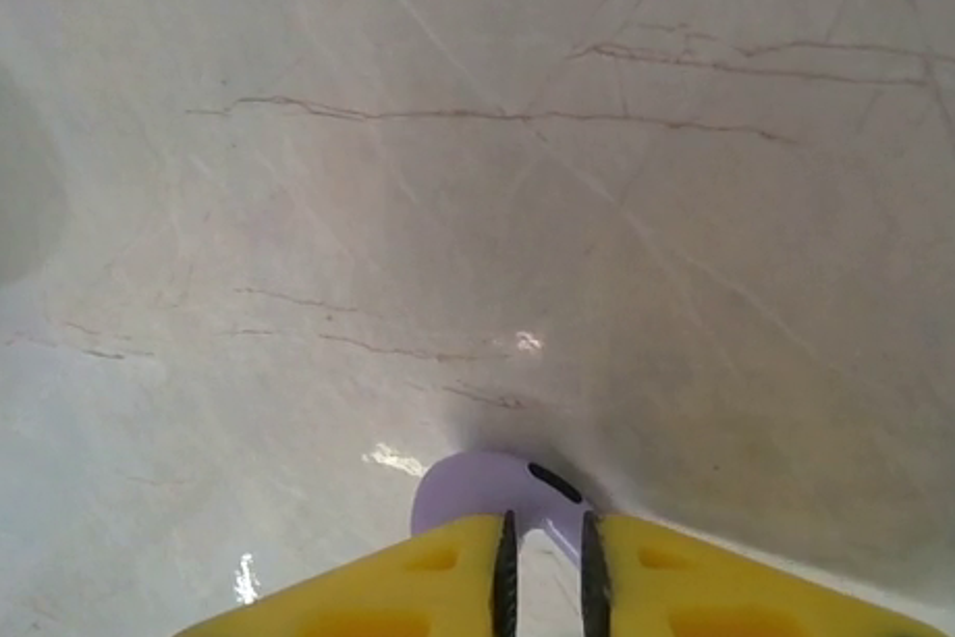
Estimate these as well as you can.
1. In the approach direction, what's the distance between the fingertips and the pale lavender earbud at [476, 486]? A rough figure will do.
roughly 14mm
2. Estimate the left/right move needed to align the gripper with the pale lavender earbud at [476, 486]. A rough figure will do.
left by 9mm
